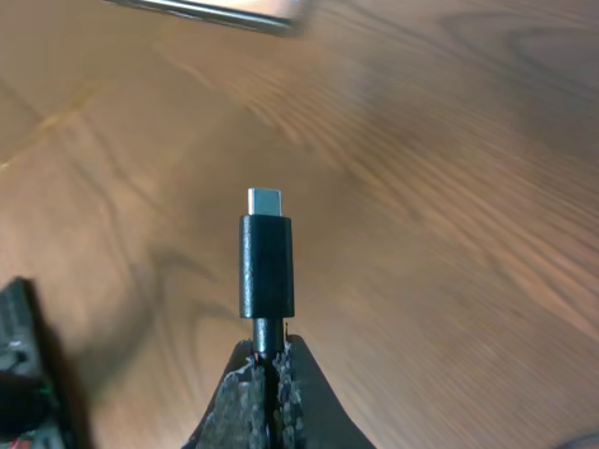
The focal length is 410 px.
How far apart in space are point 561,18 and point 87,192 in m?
0.655

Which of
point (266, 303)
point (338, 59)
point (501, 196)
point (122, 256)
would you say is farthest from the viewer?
point (338, 59)

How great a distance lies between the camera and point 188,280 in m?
0.450

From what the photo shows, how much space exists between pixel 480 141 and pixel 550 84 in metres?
0.095

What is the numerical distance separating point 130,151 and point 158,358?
35.4cm

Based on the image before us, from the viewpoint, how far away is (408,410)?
316 mm

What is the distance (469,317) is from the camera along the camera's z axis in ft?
1.111

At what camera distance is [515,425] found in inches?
11.48

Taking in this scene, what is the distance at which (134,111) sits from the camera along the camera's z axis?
2.271 feet

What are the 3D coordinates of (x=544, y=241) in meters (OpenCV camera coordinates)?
(0.198, 0.013, 0.353)

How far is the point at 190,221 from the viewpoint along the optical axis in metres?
0.499

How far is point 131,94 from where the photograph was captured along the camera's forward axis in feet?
2.380

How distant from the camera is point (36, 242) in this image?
584mm

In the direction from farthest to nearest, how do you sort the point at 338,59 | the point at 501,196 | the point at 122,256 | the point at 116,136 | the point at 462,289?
the point at 116,136 → the point at 338,59 → the point at 122,256 → the point at 501,196 → the point at 462,289

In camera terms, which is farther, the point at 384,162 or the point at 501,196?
the point at 384,162

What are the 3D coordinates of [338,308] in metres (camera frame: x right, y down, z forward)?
(0.034, 0.075, 0.377)

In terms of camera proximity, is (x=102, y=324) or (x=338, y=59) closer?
(x=102, y=324)

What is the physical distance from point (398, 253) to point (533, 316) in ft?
0.371

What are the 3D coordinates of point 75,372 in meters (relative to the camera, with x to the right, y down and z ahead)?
(-0.246, 0.163, 0.432)

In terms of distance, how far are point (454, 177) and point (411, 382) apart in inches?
7.82

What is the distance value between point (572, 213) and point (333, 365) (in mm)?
233

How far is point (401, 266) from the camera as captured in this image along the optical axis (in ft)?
1.249

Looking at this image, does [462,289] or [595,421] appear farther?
[462,289]
